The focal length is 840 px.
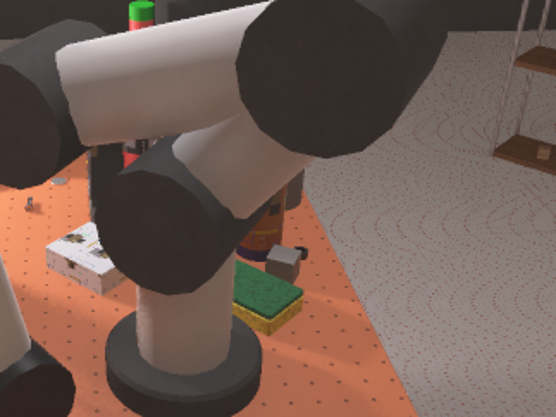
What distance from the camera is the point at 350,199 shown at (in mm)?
2518

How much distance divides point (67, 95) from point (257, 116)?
0.159 m

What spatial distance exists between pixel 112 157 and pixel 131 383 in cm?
29.7

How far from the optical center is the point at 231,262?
0.707 m

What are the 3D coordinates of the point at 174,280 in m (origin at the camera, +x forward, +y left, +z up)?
(0.660, 0.081, -0.056)

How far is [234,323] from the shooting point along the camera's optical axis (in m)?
0.805

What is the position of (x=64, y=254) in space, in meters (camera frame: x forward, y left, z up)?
(0.892, 0.230, -0.050)

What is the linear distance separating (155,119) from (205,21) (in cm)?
7.9

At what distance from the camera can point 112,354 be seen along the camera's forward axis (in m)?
0.747

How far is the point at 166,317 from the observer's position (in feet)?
2.316

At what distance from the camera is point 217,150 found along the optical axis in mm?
616

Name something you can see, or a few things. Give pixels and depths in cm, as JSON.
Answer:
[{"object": "sponge", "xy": [264, 298], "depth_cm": 85.7}, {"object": "box", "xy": [83, 261], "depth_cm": 88.4}]

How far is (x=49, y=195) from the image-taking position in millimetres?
1059

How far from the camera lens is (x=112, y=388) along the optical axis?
745 millimetres
